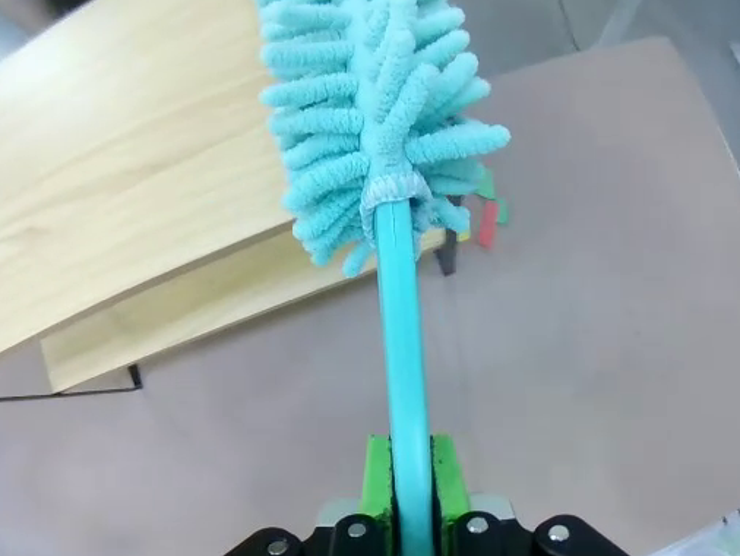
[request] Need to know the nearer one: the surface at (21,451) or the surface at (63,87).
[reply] The surface at (63,87)
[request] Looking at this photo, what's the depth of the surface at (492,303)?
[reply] 0.561 metres
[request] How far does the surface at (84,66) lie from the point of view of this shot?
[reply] 0.272 metres
